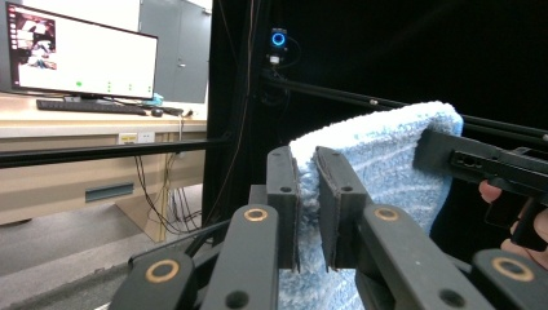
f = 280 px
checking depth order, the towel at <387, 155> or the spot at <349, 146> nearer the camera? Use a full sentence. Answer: Of the towel at <387, 155> and the spot at <349, 146>, nearest the camera position is the spot at <349, 146>.
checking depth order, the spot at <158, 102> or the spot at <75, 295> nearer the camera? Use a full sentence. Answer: Of the spot at <158, 102> and the spot at <75, 295>, nearest the camera position is the spot at <75, 295>.
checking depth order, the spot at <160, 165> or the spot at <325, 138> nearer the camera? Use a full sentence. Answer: Of the spot at <160, 165> and the spot at <325, 138>, nearest the camera position is the spot at <325, 138>.
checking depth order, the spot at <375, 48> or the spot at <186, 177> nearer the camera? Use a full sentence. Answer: Of the spot at <375, 48> and the spot at <186, 177>, nearest the camera position is the spot at <375, 48>.
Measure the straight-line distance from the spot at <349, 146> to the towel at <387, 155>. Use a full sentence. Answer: The distance separating the spot at <349, 146> and the towel at <387, 155> is roughly 4.2 cm.
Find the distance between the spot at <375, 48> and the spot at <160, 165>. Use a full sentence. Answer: The Euclidean distance from the spot at <375, 48> to the spot at <160, 165> measures 117.8 cm.
